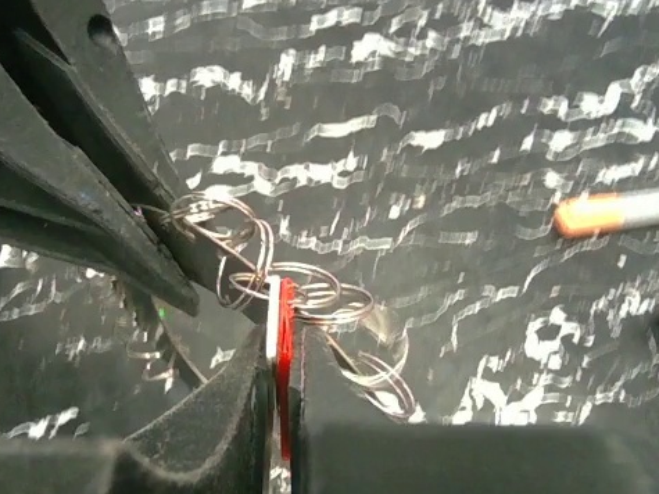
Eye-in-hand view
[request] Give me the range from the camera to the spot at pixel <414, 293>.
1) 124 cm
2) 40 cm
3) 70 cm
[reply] 2
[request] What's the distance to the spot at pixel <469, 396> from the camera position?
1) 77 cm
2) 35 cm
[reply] 2
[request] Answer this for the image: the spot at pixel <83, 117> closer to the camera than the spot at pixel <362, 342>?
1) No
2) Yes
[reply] 2
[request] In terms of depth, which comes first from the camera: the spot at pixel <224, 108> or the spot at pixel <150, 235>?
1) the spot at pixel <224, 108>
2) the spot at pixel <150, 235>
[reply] 2
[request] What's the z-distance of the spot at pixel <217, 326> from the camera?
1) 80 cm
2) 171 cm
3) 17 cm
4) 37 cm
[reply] 4
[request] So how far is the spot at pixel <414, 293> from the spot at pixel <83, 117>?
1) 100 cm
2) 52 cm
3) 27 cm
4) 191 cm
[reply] 3
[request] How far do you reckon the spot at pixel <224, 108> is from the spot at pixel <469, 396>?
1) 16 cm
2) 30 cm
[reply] 2
